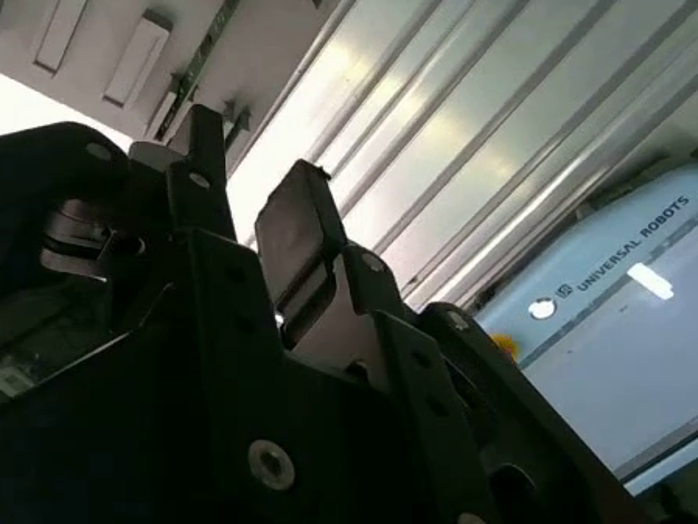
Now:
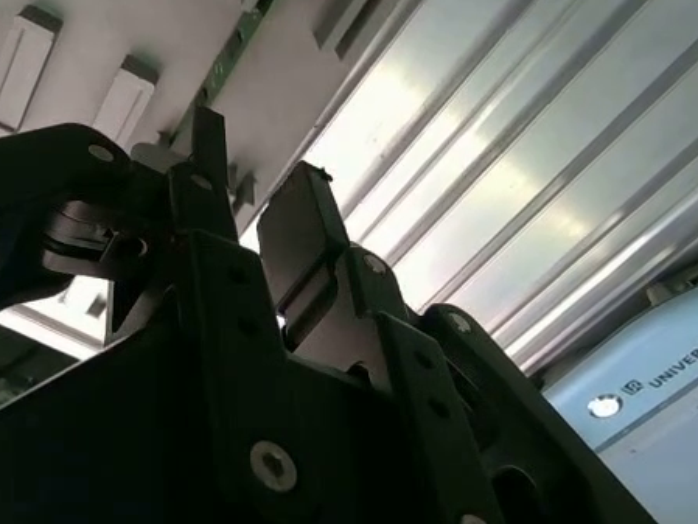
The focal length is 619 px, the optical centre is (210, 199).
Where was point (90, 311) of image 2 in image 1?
hidden
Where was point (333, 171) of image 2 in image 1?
[314, 108]
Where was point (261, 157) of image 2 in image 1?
[255, 94]
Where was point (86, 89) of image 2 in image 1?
[113, 37]
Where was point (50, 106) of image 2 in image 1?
[84, 51]
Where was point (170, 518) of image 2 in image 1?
on the gripper
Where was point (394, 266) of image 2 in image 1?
[366, 191]
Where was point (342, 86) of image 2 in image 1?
[320, 34]
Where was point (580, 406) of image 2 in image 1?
[523, 311]
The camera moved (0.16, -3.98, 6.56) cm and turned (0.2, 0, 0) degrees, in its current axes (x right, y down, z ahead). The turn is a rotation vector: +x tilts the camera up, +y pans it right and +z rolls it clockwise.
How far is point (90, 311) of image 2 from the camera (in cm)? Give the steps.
Match in image 1: hidden, so can't triangulate
Depth by eye ~ 36.3 cm
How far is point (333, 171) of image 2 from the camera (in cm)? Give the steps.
Match in image 1: (314, 108)
Lens distortion: small
Corrected for the turn = (314, 108) rotated by (-0.2, 0, 0) degrees = (314, 110)
Disparity in y = 110 - 171 = -61 px
Pixels from centre = 110 - 199 = -89 px
Depth = (focal length * move down - pixels from centre * move ahead) / disparity = (619 * (-3.98) - (-89) * 6.56) / (-61) = (-2463.62 - (-583.84)) / (-61) = -1879.78 / (-61) = 30.8 cm
